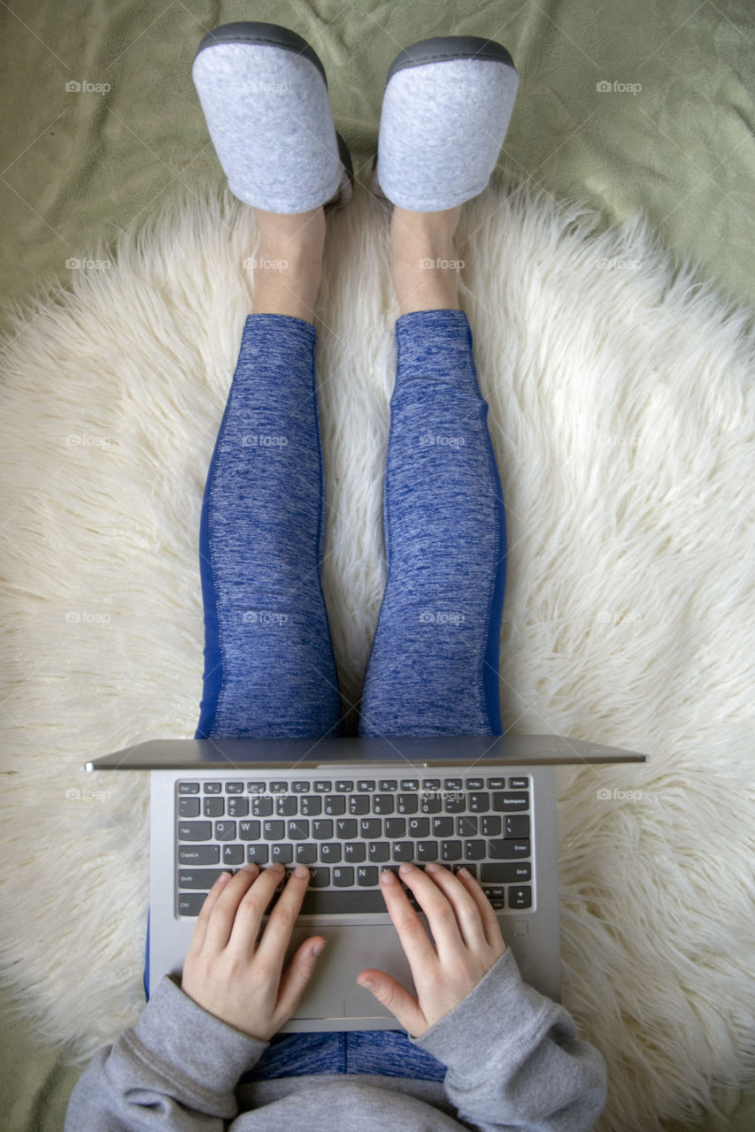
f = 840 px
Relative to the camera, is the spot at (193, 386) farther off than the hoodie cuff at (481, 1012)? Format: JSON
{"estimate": true}
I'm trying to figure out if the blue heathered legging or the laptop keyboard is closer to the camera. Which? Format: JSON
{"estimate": "laptop keyboard"}
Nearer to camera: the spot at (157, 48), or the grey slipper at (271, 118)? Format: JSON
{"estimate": "grey slipper at (271, 118)"}
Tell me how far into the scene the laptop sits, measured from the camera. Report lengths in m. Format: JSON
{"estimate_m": 0.590}
